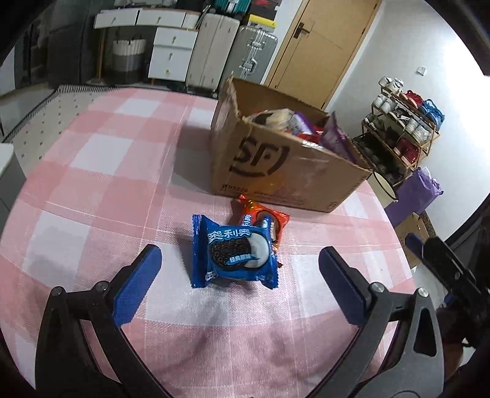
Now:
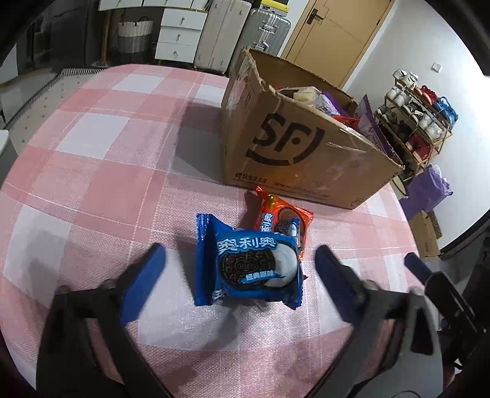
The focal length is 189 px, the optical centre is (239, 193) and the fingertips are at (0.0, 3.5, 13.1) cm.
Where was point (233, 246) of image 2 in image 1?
[219, 236]
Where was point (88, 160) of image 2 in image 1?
[101, 176]
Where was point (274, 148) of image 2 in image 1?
[251, 163]
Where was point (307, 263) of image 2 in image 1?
[284, 256]
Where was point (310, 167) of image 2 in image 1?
[283, 176]
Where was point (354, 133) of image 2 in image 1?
[315, 147]
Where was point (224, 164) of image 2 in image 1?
[212, 177]
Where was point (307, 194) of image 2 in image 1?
[284, 200]
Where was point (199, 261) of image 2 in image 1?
[194, 252]
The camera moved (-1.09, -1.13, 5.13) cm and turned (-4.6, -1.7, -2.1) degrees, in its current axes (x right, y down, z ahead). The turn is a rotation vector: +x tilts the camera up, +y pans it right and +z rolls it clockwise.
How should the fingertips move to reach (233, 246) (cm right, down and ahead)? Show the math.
Same point in image 1: (219, 236)
Lens distortion: small
Corrected for the turn = (219, 236) rotated by (4.6, 1.7, 2.1) degrees = (224, 220)
Parallax in y = 220 - 246 = -26 px
Pixels from centre = 220 - 193 = 27 px
Depth = (focal length · move down - pixels from centre · move ahead) / parallax = (189 · (-1.13) - 27 · 5.13) / (-26) = (-213.57 - 138.51) / (-26) = -352.08 / (-26) = 13.5 cm
Right of the camera = (x - centre x) · depth / focal length = (233 - 239) · 13.5 / 189 = -0.4 cm
Down from the camera = (y - centre y) · depth / focal length = (246 - 193) · 13.5 / 189 = 3.8 cm
Offset = (right, down, depth) - fingertips = (-0.4, 3.8, 13.5) - (0.0, 3.5, 13.1) = (-0.4, 0.3, 0.4) cm
Between the fingers? yes
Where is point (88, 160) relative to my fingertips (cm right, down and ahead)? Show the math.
Same point in image 1: (101, 176)
Lens distortion: too large to triangulate
Depth by eye ≈ 17.2 cm
Right of the camera ≈ -18.2 cm
Down from the camera ≈ -3.9 cm
Offset = (right, down, depth) - fingertips = (-18.2, -3.9, 17.2) - (0.0, 3.5, 13.1) = (-18.2, -7.4, 4.1) cm
Between the fingers? no
